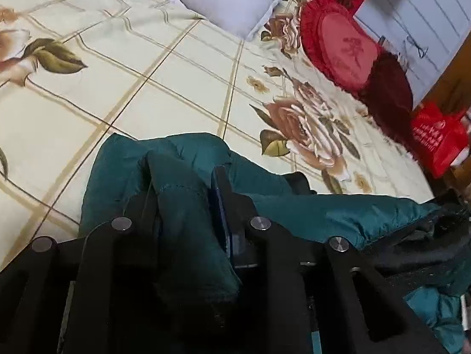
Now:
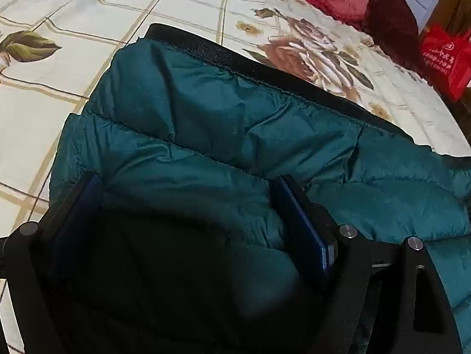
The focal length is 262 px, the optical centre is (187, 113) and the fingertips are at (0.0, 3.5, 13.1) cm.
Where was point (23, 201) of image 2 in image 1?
[36, 208]
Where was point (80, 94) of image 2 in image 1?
[101, 118]
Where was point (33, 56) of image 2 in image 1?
[60, 68]
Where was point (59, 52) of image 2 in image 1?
[85, 70]
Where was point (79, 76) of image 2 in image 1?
[102, 100]
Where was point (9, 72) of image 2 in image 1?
[35, 78]
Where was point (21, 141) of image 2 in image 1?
[41, 150]
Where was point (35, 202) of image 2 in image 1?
[47, 211]
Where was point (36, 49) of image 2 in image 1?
[63, 62]
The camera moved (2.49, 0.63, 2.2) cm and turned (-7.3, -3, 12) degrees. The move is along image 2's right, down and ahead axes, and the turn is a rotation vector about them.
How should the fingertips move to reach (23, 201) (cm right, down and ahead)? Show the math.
Same point in image 1: (36, 208)
Lens distortion: too large to triangulate
Depth by eye ~ 13.6 cm
Right of the camera ~ -10.5 cm
Down from the camera ~ 5.6 cm
Offset = (right, down, depth) - fingertips = (-10.5, 5.6, 13.6) - (0.0, 3.5, 13.1) = (-10.5, 2.1, 0.5) cm
Between the fingers? no
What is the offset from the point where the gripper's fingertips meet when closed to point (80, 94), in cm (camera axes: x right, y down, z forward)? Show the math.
Same point in image 1: (101, 118)
Lens distortion: too large to triangulate
Depth by eye ~ 21.0 cm
Right of the camera ~ -9.2 cm
Down from the camera ~ -1.6 cm
Offset = (right, down, depth) - fingertips = (-9.2, -1.6, 21.0) - (0.0, 3.5, 13.1) = (-9.2, -5.1, 7.9) cm
Between the fingers? no
